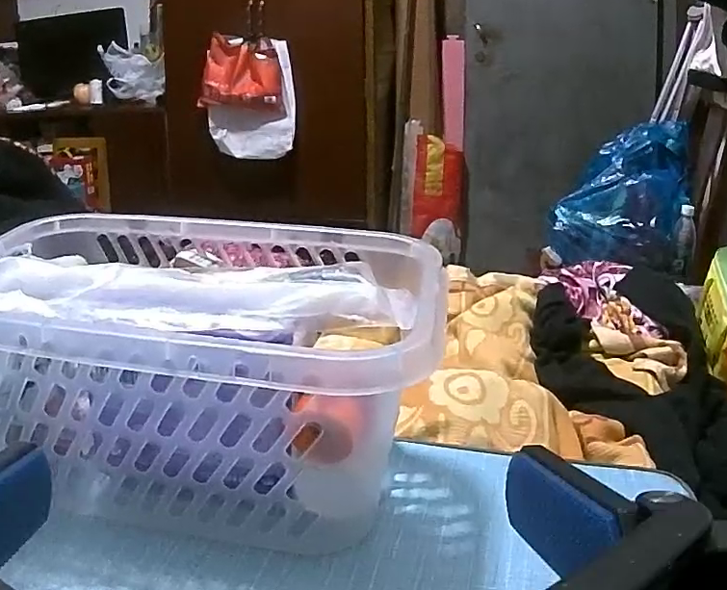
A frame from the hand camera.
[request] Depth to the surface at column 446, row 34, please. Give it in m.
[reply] 2.745 m
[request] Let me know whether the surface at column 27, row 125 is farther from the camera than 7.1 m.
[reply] no
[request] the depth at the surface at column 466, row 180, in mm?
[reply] 2822 mm
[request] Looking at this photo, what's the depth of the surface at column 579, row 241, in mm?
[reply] 1583 mm
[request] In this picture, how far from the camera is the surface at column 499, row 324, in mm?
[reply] 1234 mm
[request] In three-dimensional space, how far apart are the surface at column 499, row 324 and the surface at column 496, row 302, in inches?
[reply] 2.3 in
